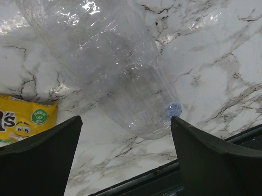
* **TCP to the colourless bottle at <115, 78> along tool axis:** 5 centimetres
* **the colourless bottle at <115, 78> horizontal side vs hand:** left
